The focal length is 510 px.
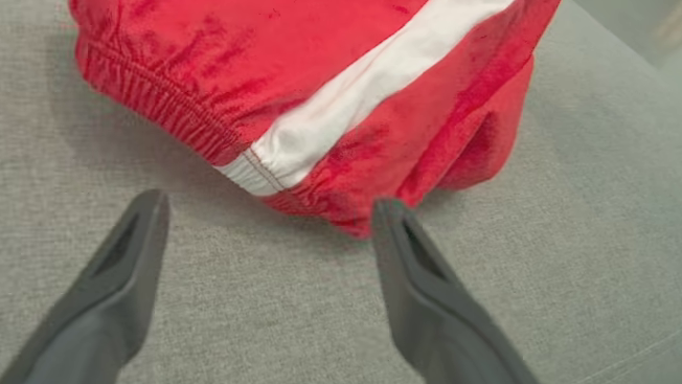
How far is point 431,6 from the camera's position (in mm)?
214

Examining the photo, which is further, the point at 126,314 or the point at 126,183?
the point at 126,183

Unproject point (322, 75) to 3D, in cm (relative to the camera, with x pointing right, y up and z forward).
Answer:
(-0.7, 4.1, 18.3)

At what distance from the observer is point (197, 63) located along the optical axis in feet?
0.532

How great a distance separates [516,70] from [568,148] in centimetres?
14.5

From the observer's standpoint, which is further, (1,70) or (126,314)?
(1,70)

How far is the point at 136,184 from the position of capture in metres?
0.190

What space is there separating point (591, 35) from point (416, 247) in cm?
56.2

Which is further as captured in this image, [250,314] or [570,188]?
[570,188]

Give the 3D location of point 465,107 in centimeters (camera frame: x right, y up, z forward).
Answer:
(5.3, 3.7, 23.3)

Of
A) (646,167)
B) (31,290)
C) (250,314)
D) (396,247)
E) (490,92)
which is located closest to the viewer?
(396,247)

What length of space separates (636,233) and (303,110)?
0.266 metres

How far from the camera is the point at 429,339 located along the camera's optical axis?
8.1 cm

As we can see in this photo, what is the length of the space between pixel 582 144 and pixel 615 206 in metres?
0.051

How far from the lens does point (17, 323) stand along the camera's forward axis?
0.474 ft

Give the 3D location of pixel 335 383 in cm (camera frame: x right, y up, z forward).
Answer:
(-0.2, -7.1, 19.2)

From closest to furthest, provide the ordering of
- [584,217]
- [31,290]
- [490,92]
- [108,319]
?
[108,319], [31,290], [490,92], [584,217]

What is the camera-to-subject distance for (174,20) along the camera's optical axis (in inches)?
6.31

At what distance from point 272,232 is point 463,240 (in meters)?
0.103

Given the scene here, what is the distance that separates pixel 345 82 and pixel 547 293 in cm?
16.3

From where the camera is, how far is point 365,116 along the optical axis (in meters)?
0.191

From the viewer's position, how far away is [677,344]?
0.314m

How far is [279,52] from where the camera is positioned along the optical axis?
0.179m
